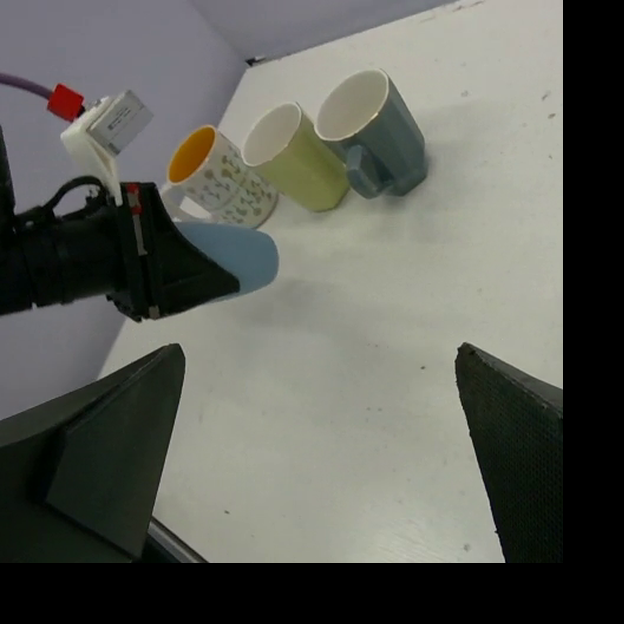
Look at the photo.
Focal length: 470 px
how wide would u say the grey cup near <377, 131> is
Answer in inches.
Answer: about 3.0 inches
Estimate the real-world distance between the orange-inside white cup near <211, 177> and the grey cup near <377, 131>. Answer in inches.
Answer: about 8.8 inches
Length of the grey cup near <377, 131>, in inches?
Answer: about 4.9 inches
